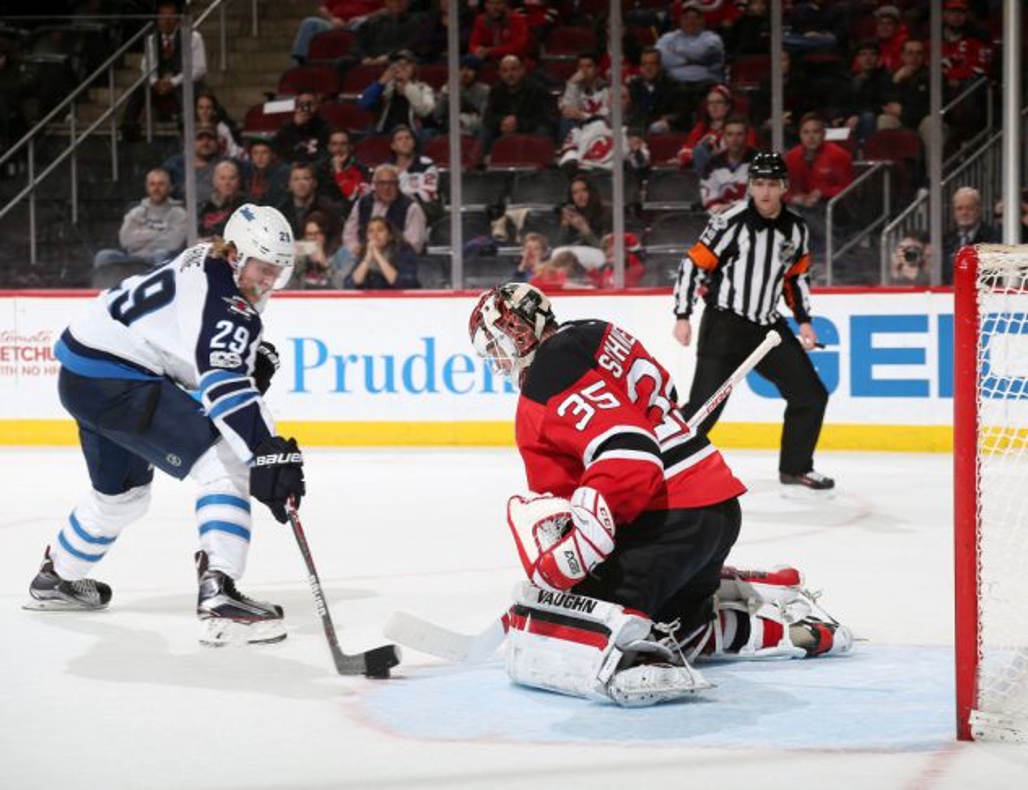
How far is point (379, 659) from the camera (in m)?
7.295
